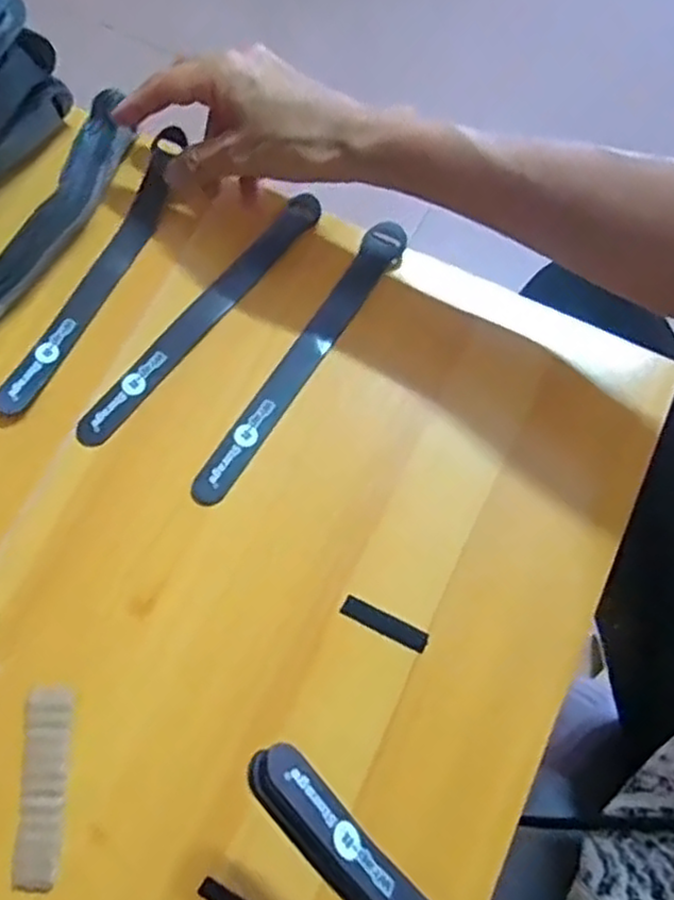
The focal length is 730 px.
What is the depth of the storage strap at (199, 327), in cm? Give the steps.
Endpoints: (316, 198), (81, 442)
Physical size ≈ 20.1 cm
Size in the image = √((316 - 81)² + (442 - 198)²) = 339 px
Depth = focal length · physical size / size in the image = 730 · 20.1 / 339 = 43.3 cm
